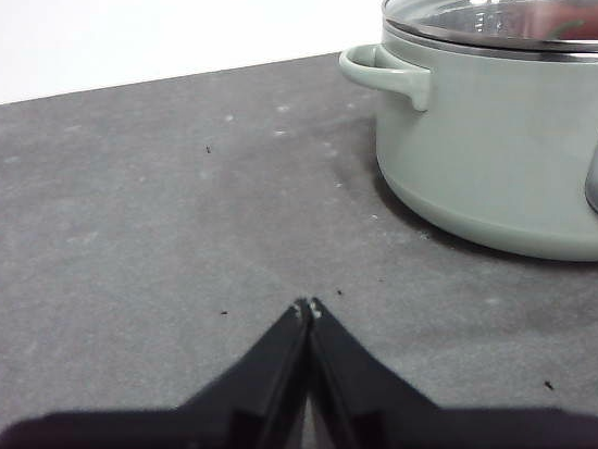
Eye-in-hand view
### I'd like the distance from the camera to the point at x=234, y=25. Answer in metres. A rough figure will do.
0.74 m

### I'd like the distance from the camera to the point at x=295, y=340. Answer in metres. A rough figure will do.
0.10 m

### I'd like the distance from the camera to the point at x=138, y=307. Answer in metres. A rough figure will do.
0.32 m

